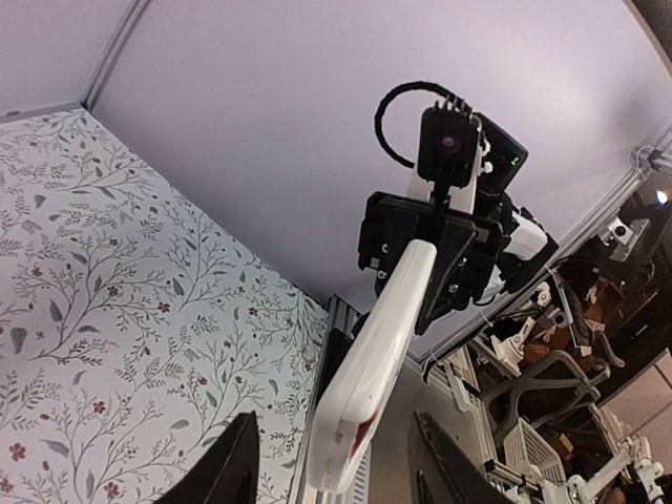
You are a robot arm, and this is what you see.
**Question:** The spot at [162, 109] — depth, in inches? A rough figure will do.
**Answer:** 26 inches or so.

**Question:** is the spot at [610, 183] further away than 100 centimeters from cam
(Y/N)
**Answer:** N

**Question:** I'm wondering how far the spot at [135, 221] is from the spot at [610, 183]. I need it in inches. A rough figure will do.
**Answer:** ~37 inches

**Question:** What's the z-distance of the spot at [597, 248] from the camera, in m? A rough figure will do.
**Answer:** The camera is 0.66 meters from the spot at [597, 248].

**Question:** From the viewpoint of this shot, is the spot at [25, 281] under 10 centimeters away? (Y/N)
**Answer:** N

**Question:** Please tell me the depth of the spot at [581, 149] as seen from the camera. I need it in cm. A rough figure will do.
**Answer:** That's 60 centimeters.

